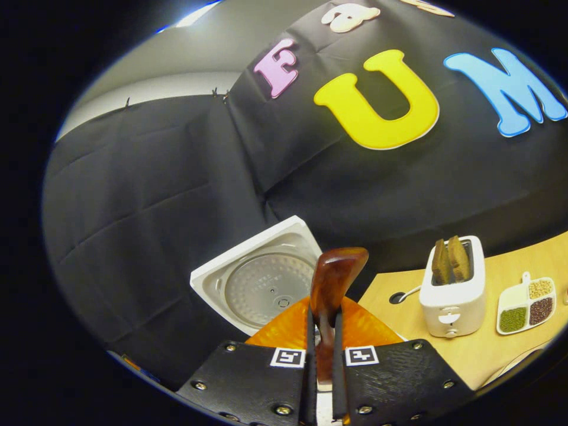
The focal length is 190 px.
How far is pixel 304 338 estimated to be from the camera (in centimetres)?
7.9

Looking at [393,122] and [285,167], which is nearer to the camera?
[393,122]

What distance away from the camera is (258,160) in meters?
0.90

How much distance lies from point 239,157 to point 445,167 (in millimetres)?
906

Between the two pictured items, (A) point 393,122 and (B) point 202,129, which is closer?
(A) point 393,122

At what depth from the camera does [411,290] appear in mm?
437

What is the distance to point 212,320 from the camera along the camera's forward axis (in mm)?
769

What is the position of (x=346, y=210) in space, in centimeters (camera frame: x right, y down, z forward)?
(21.3, -1.1, 62.6)

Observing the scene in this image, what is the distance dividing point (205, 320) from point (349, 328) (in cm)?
96.4

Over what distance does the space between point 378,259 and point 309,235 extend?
45.4 centimetres

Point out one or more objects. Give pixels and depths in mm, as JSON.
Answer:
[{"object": "wooden spoon", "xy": [330, 284], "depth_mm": 93}, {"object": "toaster", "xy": [454, 290], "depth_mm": 191}]

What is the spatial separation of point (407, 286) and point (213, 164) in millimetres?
1025

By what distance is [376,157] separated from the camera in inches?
18.42

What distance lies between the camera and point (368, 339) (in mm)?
70

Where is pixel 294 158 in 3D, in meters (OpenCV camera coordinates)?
(0.036, -0.237, 0.711)

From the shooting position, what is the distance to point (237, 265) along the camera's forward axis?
0.907 feet

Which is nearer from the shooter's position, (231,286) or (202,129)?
(231,286)

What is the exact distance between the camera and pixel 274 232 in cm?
29.2
